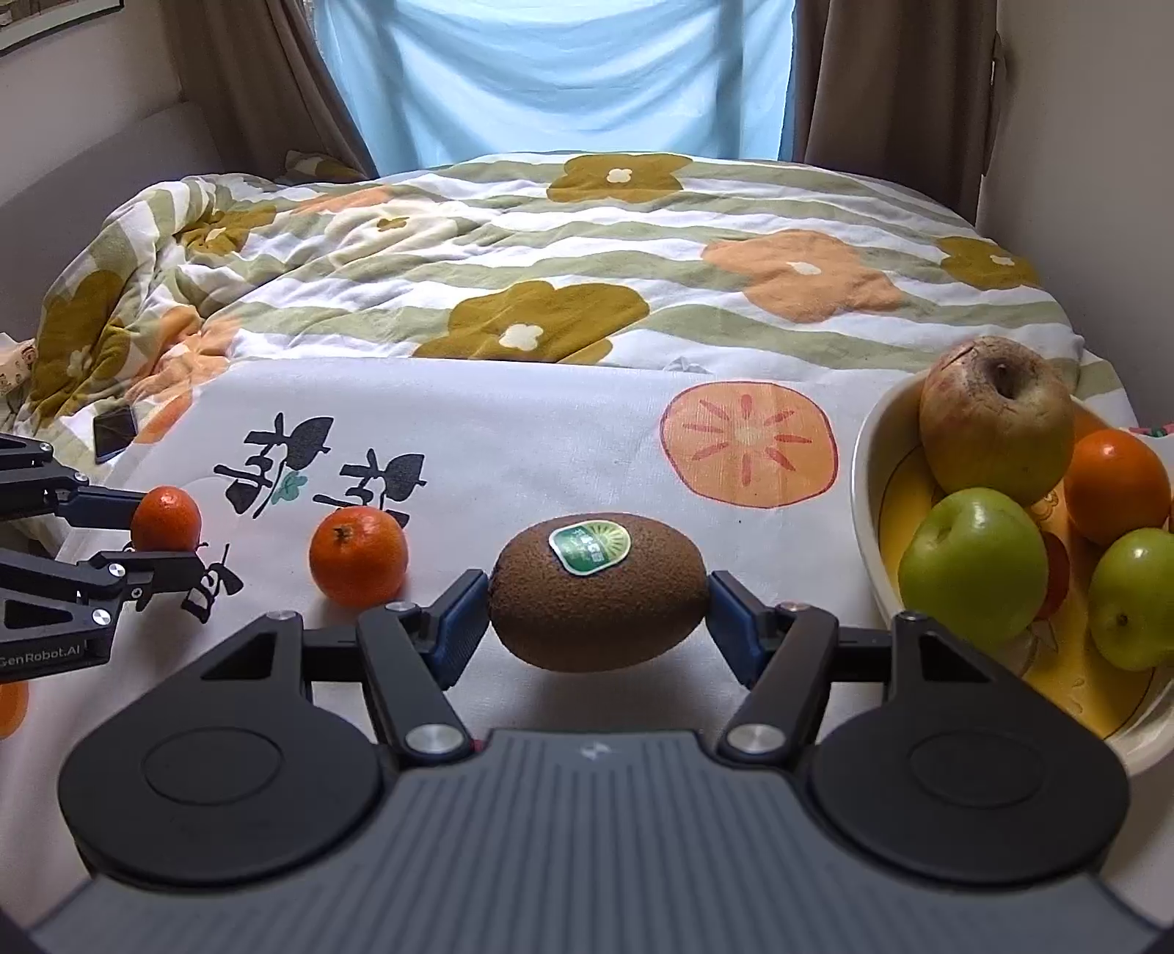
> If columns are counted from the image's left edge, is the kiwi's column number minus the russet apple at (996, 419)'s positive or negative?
negative
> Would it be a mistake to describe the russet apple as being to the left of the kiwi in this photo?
yes
